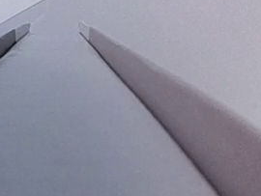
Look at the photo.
**From where this photo was taken, how far away is the point at (161,2)? A rough figure will do. Spell it out.**
eighty-two centimetres

**how far away is the point at (222,28) from the camera in this shot
A rough figure will do. Spell it out.**
eighty centimetres

**Let me check the distance from the point at (177,22) to the point at (161,2). A rough figure will do. Spell it out.**
seven centimetres

**Can you tell how far the point at (177,22) is from the camera? A rough figure will do. Spell it out.**
eighty-one centimetres

**Need depth of the point at (121,16) from the camera. A rough figure will do. Spell it out.**
eighty-three centimetres

**the depth at the point at (220,95)? A rough figure will do. Spell it out.**
seventy-nine centimetres

**Tell me the distance from the viewpoint to the point at (250,31). A rough figure will do. Spell it out.**
seventy-nine centimetres

